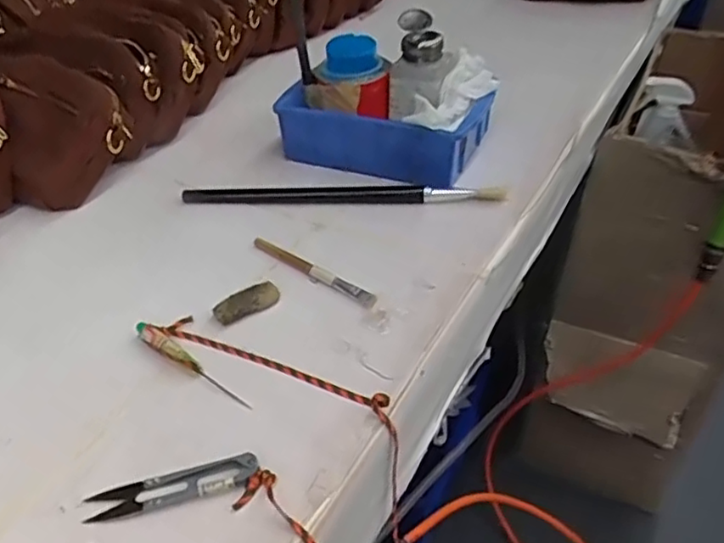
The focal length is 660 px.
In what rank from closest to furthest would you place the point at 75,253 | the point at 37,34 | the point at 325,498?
the point at 325,498
the point at 75,253
the point at 37,34

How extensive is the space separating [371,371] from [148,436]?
0.15 meters

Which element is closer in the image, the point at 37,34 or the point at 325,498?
the point at 325,498

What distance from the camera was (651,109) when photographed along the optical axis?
1.09m

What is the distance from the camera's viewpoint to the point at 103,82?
0.65 meters

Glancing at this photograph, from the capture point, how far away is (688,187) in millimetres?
809

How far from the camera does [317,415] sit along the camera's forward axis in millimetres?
421

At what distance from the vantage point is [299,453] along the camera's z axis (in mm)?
397

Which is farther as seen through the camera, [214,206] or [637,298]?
[637,298]

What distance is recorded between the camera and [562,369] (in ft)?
3.46

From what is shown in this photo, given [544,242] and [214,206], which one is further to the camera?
[544,242]

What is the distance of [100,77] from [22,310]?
275mm

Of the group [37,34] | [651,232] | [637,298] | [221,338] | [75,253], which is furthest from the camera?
[637,298]

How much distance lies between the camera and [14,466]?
39.5 cm

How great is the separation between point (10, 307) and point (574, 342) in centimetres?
80.6

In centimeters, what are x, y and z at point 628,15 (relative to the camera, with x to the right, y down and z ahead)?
(39.7, -38.3, 101.6)

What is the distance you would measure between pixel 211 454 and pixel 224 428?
2.0cm

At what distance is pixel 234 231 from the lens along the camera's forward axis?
59.4 cm

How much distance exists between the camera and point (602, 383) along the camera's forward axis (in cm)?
103.3

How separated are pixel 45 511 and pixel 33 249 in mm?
287

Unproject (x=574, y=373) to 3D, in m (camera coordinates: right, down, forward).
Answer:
(0.328, 0.159, 1.050)

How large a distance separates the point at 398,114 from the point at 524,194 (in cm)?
15.1

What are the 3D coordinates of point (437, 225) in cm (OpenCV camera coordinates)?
(6.8, -4.2, 60.1)
